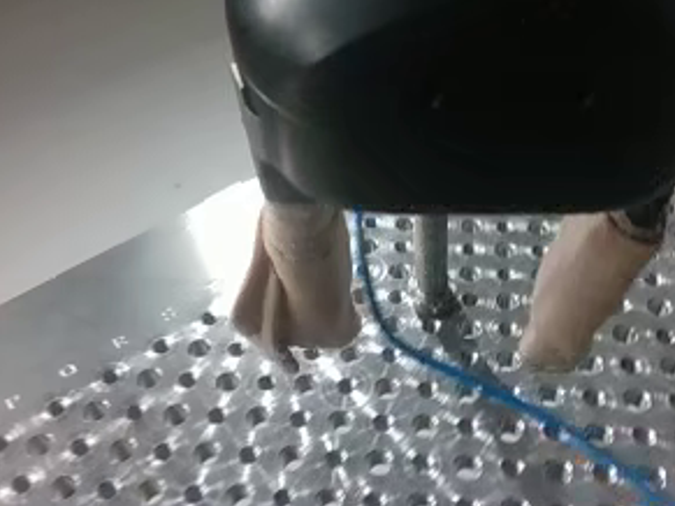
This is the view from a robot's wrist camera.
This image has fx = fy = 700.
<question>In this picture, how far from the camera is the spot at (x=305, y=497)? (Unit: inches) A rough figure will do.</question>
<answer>9 inches.</answer>
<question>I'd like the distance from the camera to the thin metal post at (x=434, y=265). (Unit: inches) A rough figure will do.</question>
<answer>10 inches.</answer>
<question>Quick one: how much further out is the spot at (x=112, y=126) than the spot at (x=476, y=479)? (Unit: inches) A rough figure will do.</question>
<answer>6 inches.</answer>
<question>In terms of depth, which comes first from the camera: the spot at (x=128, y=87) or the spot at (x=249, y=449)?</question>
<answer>The spot at (x=249, y=449).</answer>
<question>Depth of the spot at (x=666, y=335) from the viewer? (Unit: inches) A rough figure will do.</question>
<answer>10 inches.</answer>
